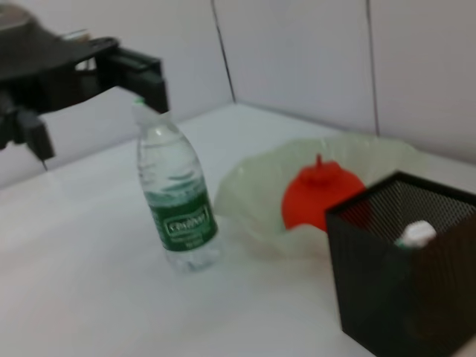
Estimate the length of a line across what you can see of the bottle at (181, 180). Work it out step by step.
Real span ≈ 5.9 cm
Endpoints: (144, 193), (203, 173)
Apparent span = √((203 − 144)² + (193 − 173)²) = 62 px
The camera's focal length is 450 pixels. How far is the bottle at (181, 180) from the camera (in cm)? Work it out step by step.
Distance from the camera = focal length × real span / apparent span = 450 × 5.9 / 62 = 42.8 cm
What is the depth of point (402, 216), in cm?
33.9
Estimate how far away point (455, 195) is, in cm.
29.3
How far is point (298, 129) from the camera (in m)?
0.763
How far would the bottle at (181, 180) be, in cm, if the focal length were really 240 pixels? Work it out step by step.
Distance from the camera = focal length × real span / apparent span = 240 × 5.9 / 62 = 22.8 cm
